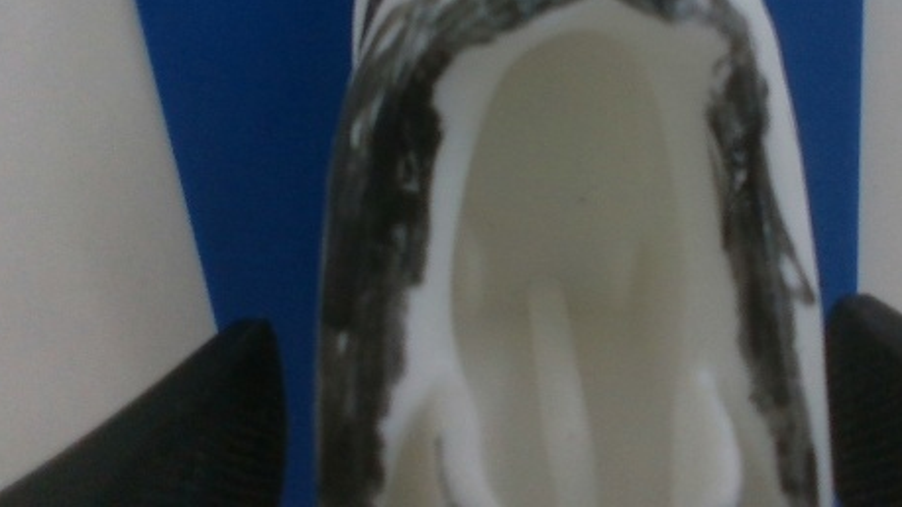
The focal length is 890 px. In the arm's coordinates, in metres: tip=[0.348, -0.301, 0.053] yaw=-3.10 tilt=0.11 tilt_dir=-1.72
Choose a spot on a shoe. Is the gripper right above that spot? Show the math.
Shoe: at (568, 272)
Where the gripper would land: (546, 277)
Gap right in the image ≈ 0.000 m
Gap up in the image ≈ 0.027 m
Image right, in the arm's axes = (cos(yaw), sin(yaw)) = (cos(-3.10), sin(-3.10)) = (-0.999, -0.042)
Image up, in the arm's axes = (-sin(yaw), cos(yaw)) = (0.042, -0.999)
Move = gap right × image right + gap up × image up = 0.000 × (-0.999, -0.042) + 0.027 × (0.042, -0.999) = (0.001, -0.027) m
New position = tip + move = (0.348, -0.301) + (0.001, -0.027) = (0.349, -0.328) m
Length of the move = √(0.001² + (-0.027)²) = 0.027 m
Lined up (within 0.02 m)? 0.027 ≥ 0.02, so no
